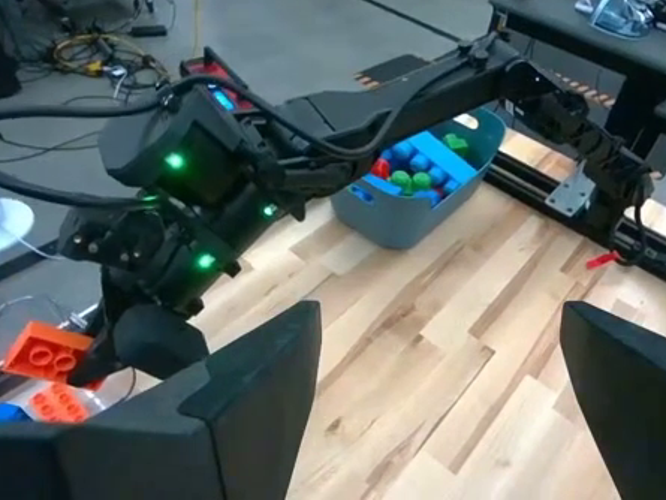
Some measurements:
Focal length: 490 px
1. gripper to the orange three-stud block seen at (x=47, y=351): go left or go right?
Left.
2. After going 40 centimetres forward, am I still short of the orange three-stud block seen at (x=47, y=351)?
No.
